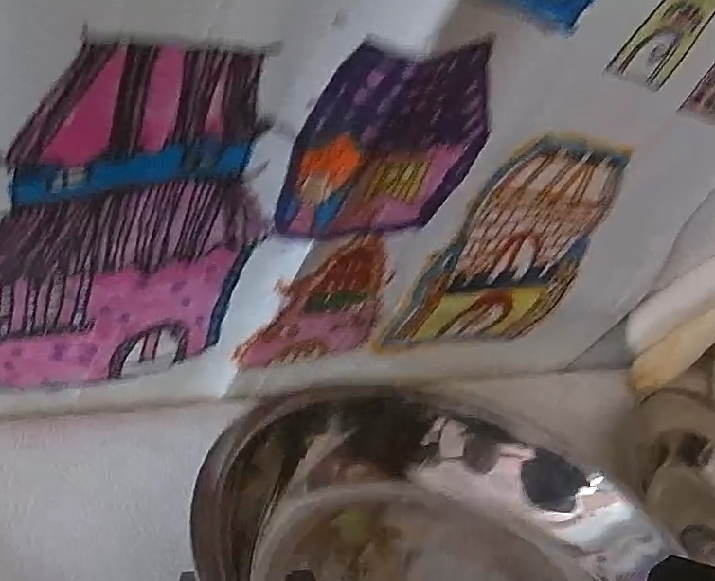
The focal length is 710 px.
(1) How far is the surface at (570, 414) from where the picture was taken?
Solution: about 30.6 cm
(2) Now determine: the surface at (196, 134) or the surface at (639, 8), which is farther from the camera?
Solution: the surface at (639, 8)
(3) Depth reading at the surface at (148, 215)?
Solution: about 16.6 cm
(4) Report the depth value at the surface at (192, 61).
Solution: about 14.1 cm
